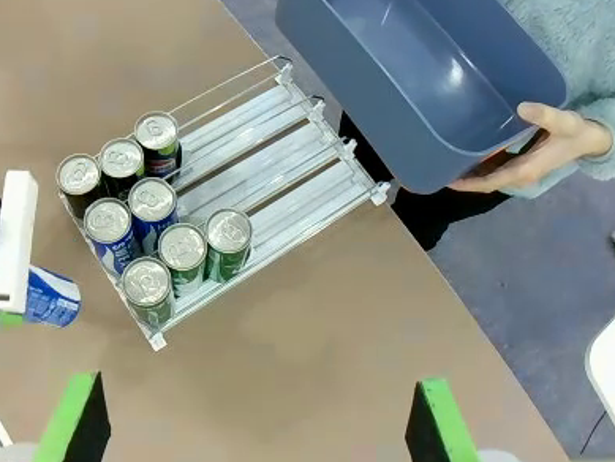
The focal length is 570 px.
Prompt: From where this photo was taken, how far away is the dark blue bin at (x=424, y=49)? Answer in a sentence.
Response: The dark blue bin at (x=424, y=49) sits 638 millimetres from the camera.

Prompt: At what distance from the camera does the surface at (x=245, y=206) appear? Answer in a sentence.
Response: The distance between the lens and the surface at (x=245, y=206) is 755 millimetres.

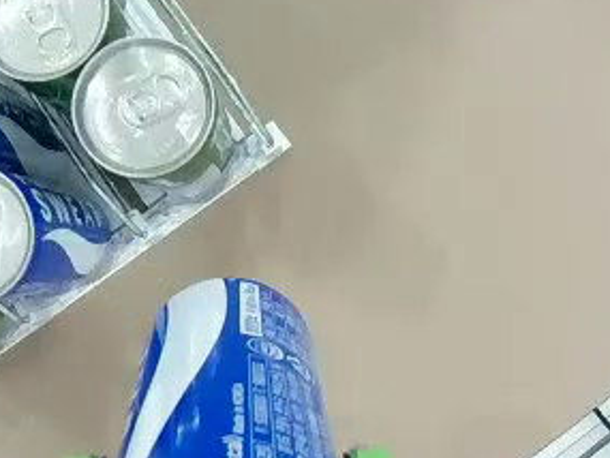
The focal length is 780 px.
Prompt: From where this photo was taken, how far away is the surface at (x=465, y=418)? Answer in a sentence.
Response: The surface at (x=465, y=418) sits 411 millimetres from the camera.

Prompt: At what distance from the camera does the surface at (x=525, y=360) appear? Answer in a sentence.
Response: The distance between the lens and the surface at (x=525, y=360) is 413 millimetres.

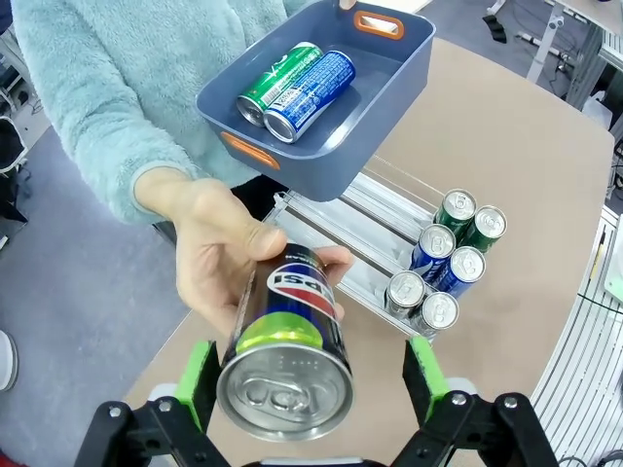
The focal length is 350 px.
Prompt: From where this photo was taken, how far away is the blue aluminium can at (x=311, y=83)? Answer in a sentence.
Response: The blue aluminium can at (x=311, y=83) sits 389 millimetres from the camera.

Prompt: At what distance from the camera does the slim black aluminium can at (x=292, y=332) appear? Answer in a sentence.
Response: The distance between the lens and the slim black aluminium can at (x=292, y=332) is 134 millimetres.

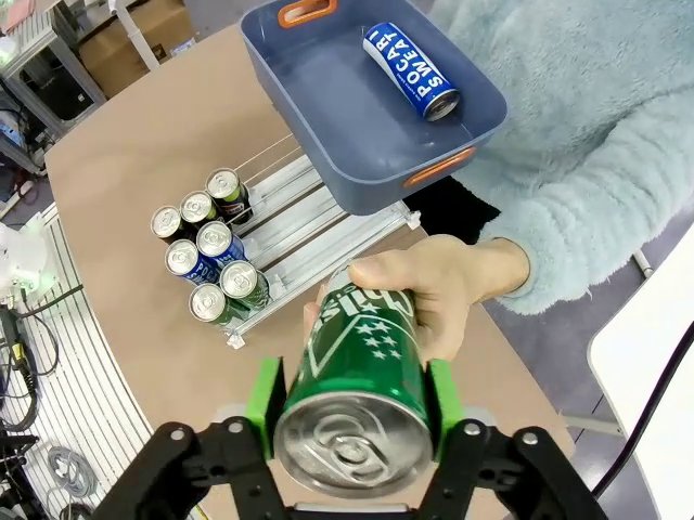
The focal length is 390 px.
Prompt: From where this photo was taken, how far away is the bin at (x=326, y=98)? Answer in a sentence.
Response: The bin at (x=326, y=98) sits 433 millimetres from the camera.

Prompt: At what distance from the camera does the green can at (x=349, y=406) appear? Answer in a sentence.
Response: The distance between the lens and the green can at (x=349, y=406) is 102 millimetres.

